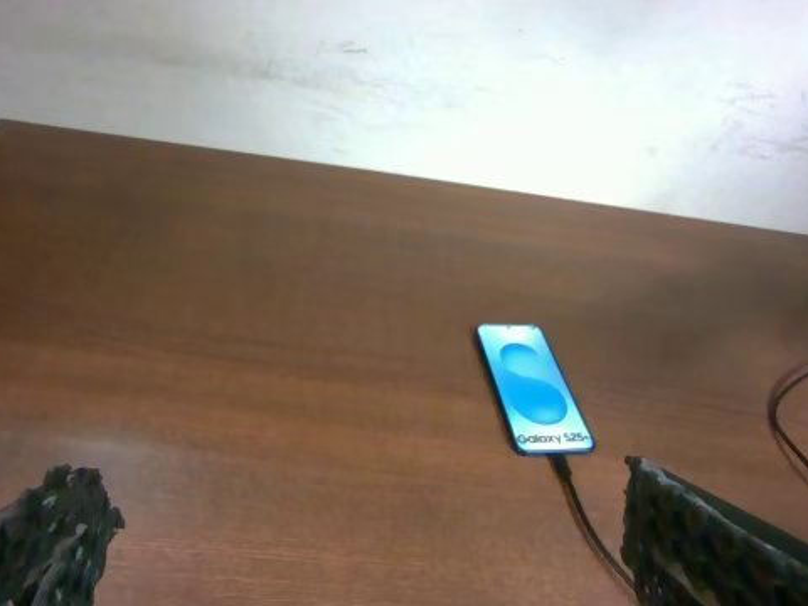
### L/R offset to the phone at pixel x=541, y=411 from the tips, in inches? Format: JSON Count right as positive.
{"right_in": 6.2}

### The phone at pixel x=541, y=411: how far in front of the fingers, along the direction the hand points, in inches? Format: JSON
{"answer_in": 13.5}

